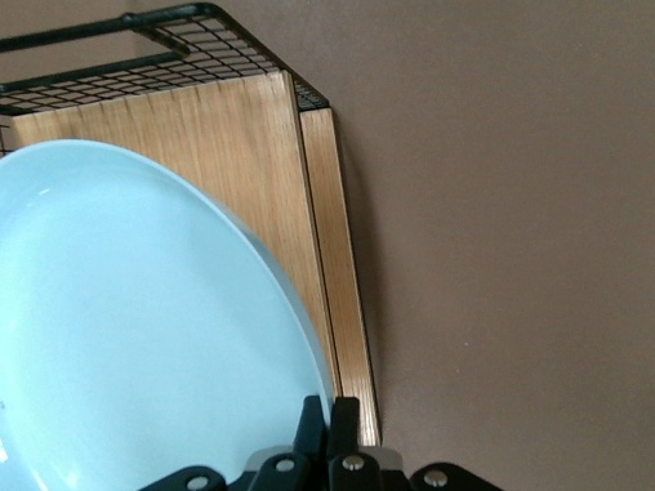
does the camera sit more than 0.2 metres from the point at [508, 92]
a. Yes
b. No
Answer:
a. Yes
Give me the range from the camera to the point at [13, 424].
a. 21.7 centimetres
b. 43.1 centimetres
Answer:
a. 21.7 centimetres
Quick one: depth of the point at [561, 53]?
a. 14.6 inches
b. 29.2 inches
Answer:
a. 14.6 inches
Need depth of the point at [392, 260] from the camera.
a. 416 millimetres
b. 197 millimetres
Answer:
a. 416 millimetres
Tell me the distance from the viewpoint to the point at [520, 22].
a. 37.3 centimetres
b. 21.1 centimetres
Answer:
a. 37.3 centimetres
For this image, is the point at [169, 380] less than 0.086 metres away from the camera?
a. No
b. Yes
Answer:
a. No
